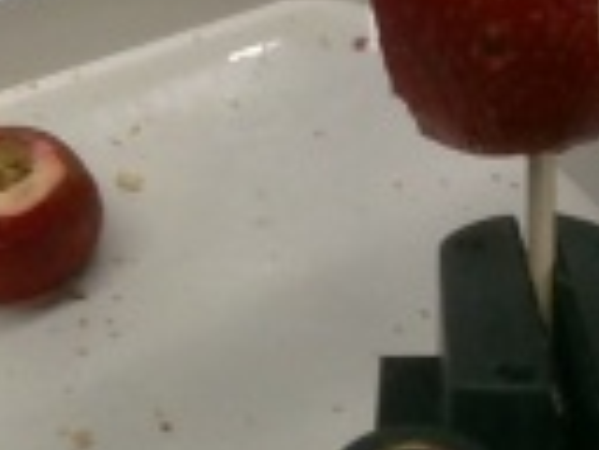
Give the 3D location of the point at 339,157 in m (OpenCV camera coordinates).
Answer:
(0.008, -0.013, 0.199)

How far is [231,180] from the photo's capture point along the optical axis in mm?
193

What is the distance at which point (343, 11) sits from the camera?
0.754 ft

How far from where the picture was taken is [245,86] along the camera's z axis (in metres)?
0.21

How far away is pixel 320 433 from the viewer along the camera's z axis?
15.8cm

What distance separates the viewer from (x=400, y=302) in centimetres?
17.6

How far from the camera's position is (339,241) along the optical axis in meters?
0.18

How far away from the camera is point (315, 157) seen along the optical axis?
7.81 inches

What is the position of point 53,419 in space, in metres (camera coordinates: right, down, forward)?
(-0.036, 0.029, 0.157)

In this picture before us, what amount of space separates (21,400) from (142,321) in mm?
23

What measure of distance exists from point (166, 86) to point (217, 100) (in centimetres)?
1.1

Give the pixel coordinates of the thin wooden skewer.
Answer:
(545,213)

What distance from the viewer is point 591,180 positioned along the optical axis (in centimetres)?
19.6
